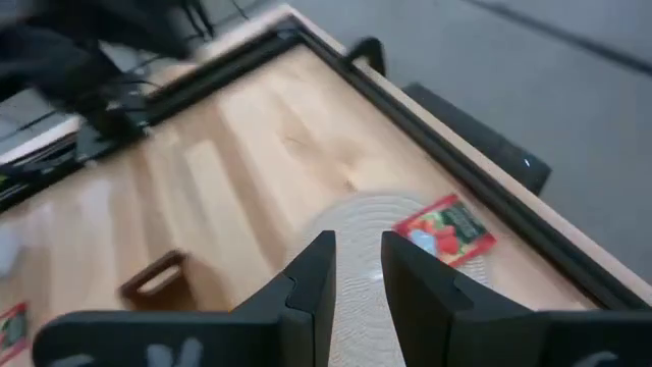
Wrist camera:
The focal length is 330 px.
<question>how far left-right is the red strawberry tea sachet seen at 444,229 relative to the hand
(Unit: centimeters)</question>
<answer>From here, 10.3 centimeters to the right.</answer>
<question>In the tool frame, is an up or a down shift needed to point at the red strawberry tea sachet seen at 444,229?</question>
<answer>You'd move down.</answer>
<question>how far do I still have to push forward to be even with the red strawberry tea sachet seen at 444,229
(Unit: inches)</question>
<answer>About 7.5 inches along the axis.</answer>
